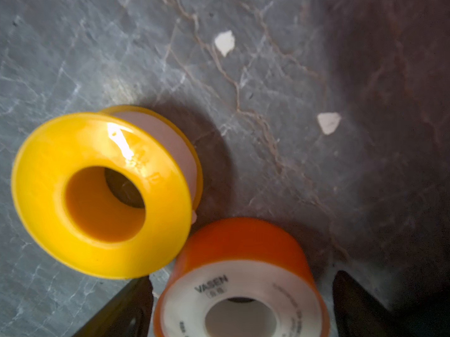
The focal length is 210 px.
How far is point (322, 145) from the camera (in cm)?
8.7
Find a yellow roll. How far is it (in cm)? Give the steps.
Pixel: (113, 240)
Edges: (94, 113), (123, 278)
Size in pixels = √((123 − 94)² + (278 − 113)²) = 168 px
True size ≈ 5.7 cm
Depth = focal length × true size ÷ size in pixels = 210 × 5.7 ÷ 168 = 7.1 cm
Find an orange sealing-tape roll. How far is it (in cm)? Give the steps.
Pixel: (264, 296)
Edges: (166, 287), (316, 287)
Size in pixels = 316 − 166 = 150 px
True size ≈ 5.8 cm
Depth = focal length × true size ÷ size in pixels = 210 × 5.8 ÷ 150 = 8.1 cm
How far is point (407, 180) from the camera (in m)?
0.091
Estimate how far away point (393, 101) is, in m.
0.081
